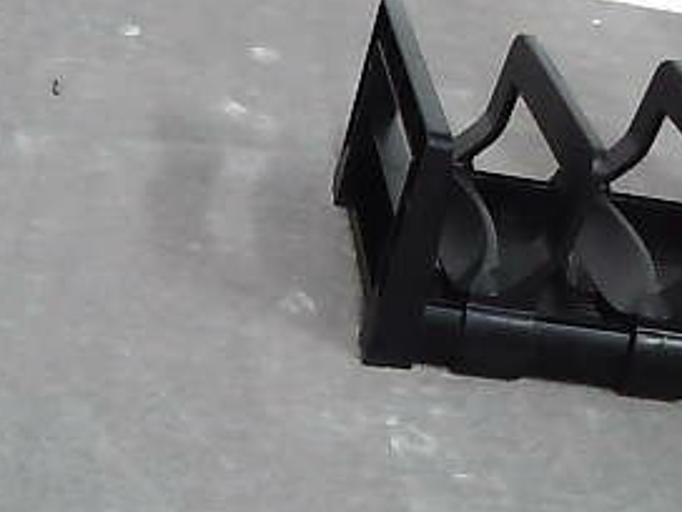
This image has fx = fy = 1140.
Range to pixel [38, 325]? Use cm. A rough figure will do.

34 cm.

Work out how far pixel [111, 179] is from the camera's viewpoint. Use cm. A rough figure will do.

42 cm.

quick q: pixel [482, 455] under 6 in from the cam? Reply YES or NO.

NO.

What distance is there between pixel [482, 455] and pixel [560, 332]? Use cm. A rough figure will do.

6 cm.

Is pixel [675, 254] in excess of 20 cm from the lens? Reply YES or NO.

YES.

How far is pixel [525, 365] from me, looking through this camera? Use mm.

369 mm.

